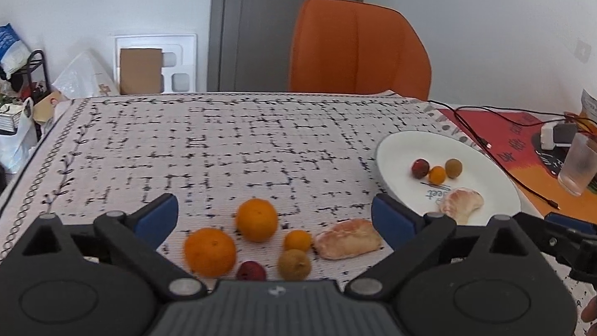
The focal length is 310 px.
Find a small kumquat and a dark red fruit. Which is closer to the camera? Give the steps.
Small kumquat: at (298, 241), depth ≈ 25.3 cm
Dark red fruit: at (250, 272), depth ≈ 21.8 cm
Depths: 21.8 < 25.3
Closer: dark red fruit
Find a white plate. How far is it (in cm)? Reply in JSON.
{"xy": [483, 174], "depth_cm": 35.9}
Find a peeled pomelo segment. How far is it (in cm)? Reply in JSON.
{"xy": [348, 239], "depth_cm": 26.3}
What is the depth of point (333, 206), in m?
0.319
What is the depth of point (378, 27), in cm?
85.9
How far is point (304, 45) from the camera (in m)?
0.732
